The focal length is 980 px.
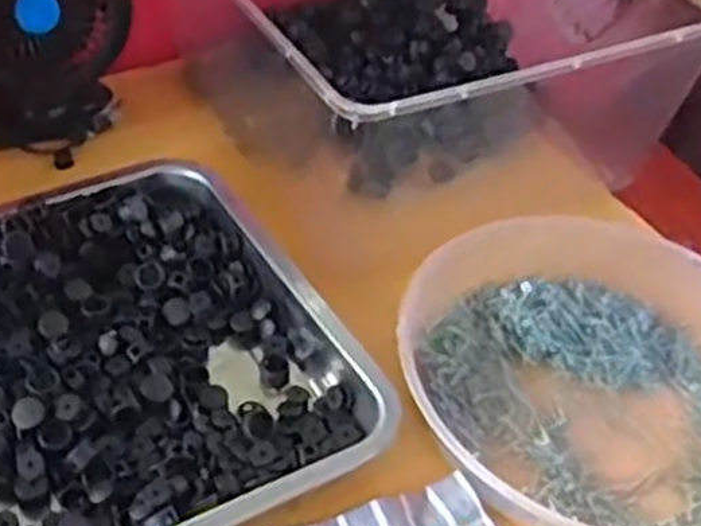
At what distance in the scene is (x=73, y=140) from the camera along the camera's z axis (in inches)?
26.90

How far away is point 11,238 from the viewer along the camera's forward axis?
0.552m

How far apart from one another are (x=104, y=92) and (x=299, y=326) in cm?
25.8

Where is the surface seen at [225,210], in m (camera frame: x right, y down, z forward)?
(-0.079, -0.033, 0.611)

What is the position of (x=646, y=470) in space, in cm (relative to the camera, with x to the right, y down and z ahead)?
(15.8, 11.2, 55.1)

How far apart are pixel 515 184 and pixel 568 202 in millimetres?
41

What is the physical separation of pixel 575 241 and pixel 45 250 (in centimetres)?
32.5

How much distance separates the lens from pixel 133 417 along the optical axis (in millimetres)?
514

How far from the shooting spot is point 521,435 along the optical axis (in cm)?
54.7

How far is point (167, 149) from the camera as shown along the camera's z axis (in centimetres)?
69.2

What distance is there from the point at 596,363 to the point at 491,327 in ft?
0.207

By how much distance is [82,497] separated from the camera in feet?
1.570

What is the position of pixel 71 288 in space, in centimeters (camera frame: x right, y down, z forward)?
(-16.4, 1.5, 56.4)

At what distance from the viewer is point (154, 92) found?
71.6cm

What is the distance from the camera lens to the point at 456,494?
0.510 meters

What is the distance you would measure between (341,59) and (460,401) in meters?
0.313

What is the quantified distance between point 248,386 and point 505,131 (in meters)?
0.297

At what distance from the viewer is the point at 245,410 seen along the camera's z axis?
529 mm
